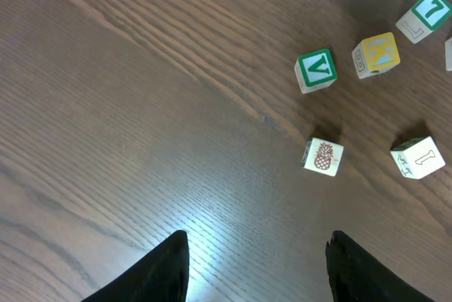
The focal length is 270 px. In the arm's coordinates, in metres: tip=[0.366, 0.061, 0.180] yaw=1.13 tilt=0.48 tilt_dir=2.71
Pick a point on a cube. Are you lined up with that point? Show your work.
Cube: at (375, 54)
Spot straight below the gripper: (255, 187)
Offset right in the image ≈ 0.109 m
Offset up in the image ≈ 0.128 m
Image right, in the arm's axes = (cos(yaw), sin(yaw)) = (cos(1.13), sin(1.13)) = (0.427, 0.904)
Image up, in the arm's axes = (-sin(yaw), cos(yaw)) = (-0.904, 0.427)
Move = offset right × image right + offset up × image up = 0.109 × (0.427, 0.904) + 0.128 × (-0.904, 0.427) = (-0.069, 0.153) m
Goal = tip + move = (0.366, 0.061) + (-0.069, 0.153) = (0.297, 0.214) m
Distance to move = √((-0.069)² + 0.153²) = 0.168 m
Lined up (within 0.02 m)? 0.168 ≥ 0.02, so no
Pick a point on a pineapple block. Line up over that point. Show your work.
Pineapple block: at (323, 154)
Spot straight below the gripper: (255, 187)
Offset right in the image ≈ 0.062 m
Offset up in the image ≈ 0.035 m
Image right, in the arm's axes = (cos(yaw), sin(yaw)) = (cos(1.13), sin(1.13)) = (0.427, 0.904)
Image up, in the arm's axes = (-sin(yaw), cos(yaw)) = (-0.904, 0.427)
Move = offset right × image right + offset up × image up = 0.062 × (0.427, 0.904) + 0.035 × (-0.904, 0.427) = (-0.005, 0.071) m
Goal = tip + move = (0.366, 0.061) + (-0.005, 0.071) = (0.361, 0.132) m
Distance to move = √((-0.005)² + 0.071²) = 0.071 m
Already lined up (within 0.02 m)? 0.071 ≥ 0.02, so no
